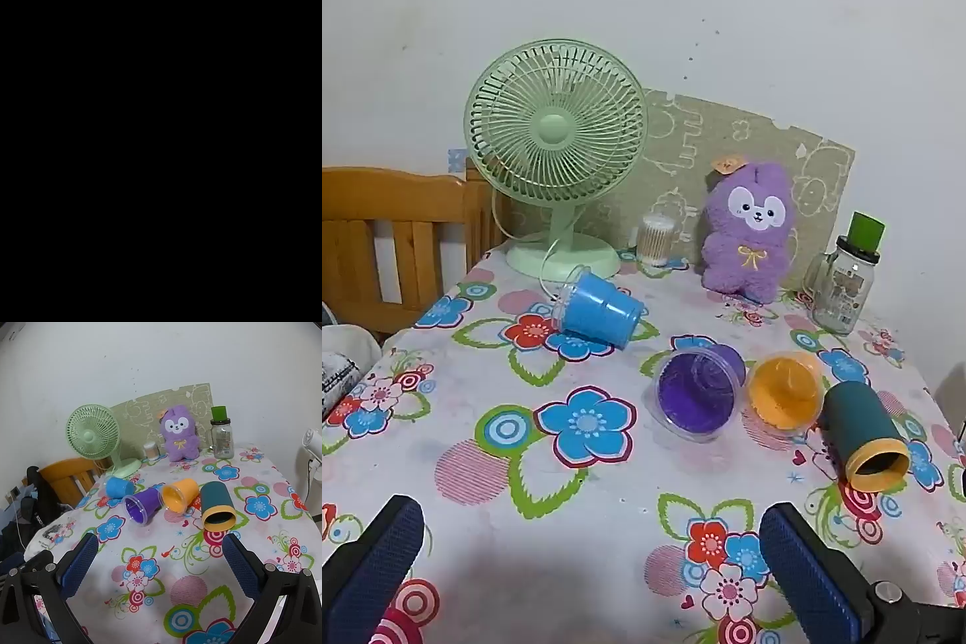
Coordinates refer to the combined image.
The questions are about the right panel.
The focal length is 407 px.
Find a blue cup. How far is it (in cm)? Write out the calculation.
Location: (602, 315)
Endpoints: (561, 294), (633, 329)
Size in the image = √((633 − 561)² + (329 − 294)²) = 80 px
Actual size ≈ 8.2 cm
Distance = focal length × actual size / size in the image = 407 × 8.2 / 80 = 41.7 cm
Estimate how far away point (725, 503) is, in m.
0.29
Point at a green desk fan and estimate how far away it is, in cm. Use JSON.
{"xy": [558, 147], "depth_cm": 40.4}
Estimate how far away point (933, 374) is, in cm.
68.5
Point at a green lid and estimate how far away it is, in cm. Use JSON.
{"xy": [864, 234], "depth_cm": 45.6}
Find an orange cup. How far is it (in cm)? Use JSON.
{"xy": [784, 391], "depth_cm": 37.9}
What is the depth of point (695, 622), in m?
0.21
